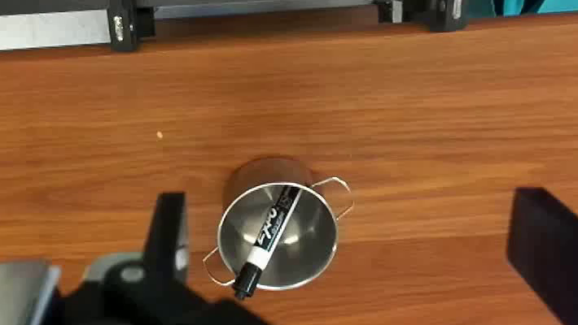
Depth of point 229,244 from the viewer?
Close to 0.512 m.

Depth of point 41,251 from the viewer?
Close to 0.538 m.

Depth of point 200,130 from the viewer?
Close to 0.509 m.

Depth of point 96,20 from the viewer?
Close to 1.159 m.

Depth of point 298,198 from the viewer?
Close to 0.523 m.

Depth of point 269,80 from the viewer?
Close to 0.498 m.

